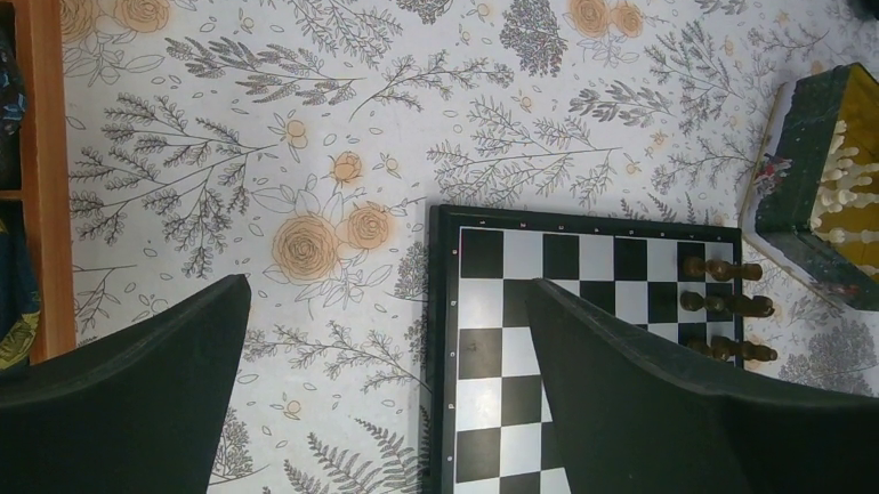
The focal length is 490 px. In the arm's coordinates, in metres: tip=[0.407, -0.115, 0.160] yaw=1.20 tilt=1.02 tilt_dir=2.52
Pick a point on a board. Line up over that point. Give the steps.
Board: at (611, 259)
Spot straight below the gripper: (296, 281)
Gap right in the picture ~ 0.223 m
Gap up in the picture ~ 0.016 m
Picture right, in the arm's axes = (cos(yaw), sin(yaw)) = (cos(1.20), sin(1.20)) = (0.362, 0.932)
Picture up, in the arm's axes = (-sin(yaw), cos(yaw)) = (-0.932, 0.362)
Move = gap right * picture right + gap up * picture up = 0.223 * (0.362, 0.932) + 0.016 * (-0.932, 0.362) = (0.066, 0.214) m
Goal = tip + move = (0.407, -0.115) + (0.066, 0.214) = (0.473, 0.099) m
Length of the move = sqrt(0.066**2 + 0.214**2) = 0.224 m
Lined up already (within 0.02 m)? 0.224 >= 0.02, so no
